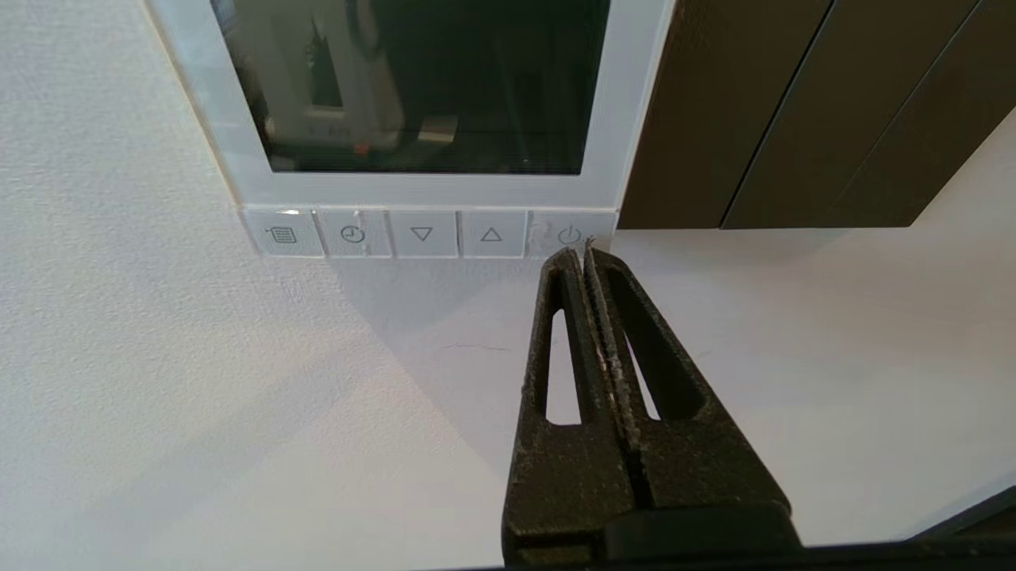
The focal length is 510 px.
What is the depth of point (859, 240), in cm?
15.3
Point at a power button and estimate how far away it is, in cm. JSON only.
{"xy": [569, 235], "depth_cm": 11.9}
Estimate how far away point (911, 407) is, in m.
0.23
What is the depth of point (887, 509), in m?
0.34
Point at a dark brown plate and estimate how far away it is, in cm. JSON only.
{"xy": [794, 111], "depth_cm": 10.7}
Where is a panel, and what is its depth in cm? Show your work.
Pixel: (628, 103)
Opposite edges: (204, 129), (641, 129)
Size in pixels = 641 - 204 = 437 px
Actual size: about 8.4 cm
Distance = focal length * actual size / size in pixels = 510 * 8.4 / 437 = 9.8 cm
